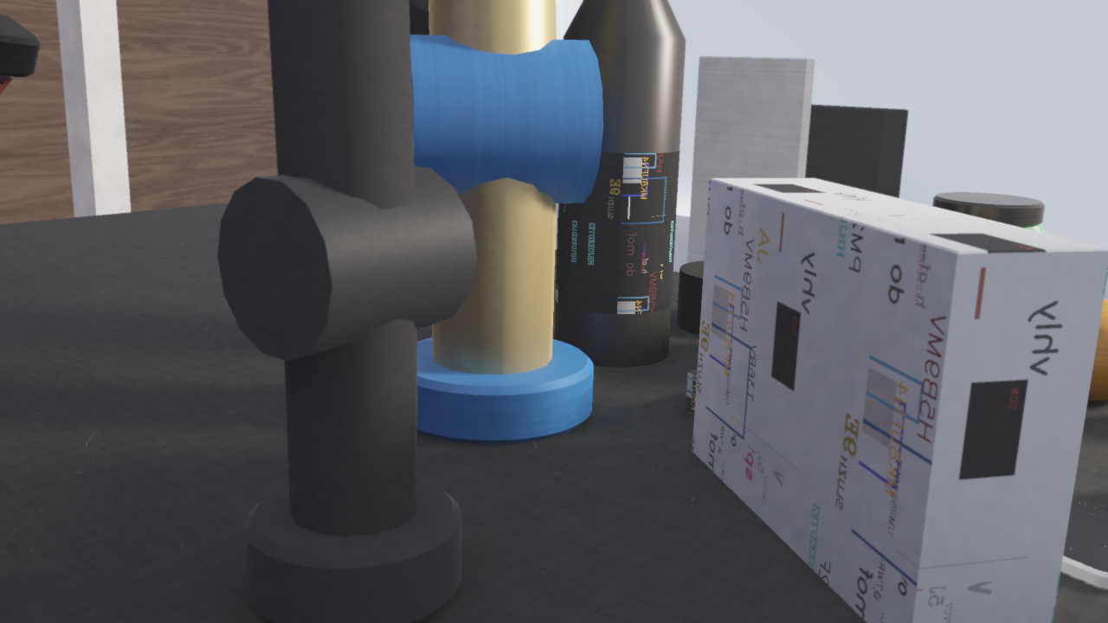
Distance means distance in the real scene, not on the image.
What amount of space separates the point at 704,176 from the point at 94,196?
1.665 meters

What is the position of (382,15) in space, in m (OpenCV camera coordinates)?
(-0.060, -0.104, 0.362)

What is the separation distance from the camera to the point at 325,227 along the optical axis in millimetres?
352

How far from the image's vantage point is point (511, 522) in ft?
1.621

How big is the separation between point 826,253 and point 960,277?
0.088 m

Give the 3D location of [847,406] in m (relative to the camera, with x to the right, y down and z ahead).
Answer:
(0.120, 0.039, 0.420)

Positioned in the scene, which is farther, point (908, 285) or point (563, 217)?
point (563, 217)

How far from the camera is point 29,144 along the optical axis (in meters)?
2.851

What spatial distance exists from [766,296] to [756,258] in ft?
0.068

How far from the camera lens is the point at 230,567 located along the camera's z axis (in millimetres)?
443

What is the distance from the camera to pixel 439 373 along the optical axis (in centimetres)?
60.6

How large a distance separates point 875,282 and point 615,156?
34.0cm

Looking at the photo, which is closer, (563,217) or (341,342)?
(341,342)

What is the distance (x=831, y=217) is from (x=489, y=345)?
24.0cm

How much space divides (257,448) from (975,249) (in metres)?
0.396

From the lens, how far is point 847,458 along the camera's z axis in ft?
1.386

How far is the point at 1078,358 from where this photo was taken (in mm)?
370

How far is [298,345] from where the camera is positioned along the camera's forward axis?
36.8cm

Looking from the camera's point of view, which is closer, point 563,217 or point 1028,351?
point 1028,351

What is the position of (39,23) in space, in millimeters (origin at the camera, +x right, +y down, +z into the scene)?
(-1418, -793, 2834)

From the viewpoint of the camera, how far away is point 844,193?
1.643 feet
